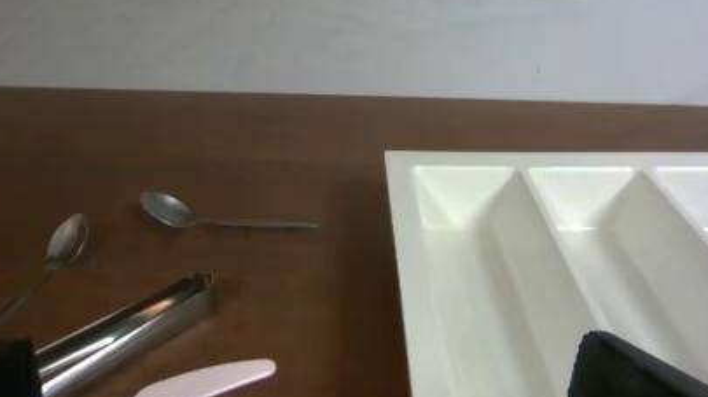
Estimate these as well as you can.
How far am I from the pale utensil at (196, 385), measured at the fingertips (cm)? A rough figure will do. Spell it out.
twenty-two centimetres
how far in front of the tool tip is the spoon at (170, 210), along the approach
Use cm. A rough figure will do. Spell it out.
twenty-nine centimetres
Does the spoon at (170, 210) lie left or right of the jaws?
left
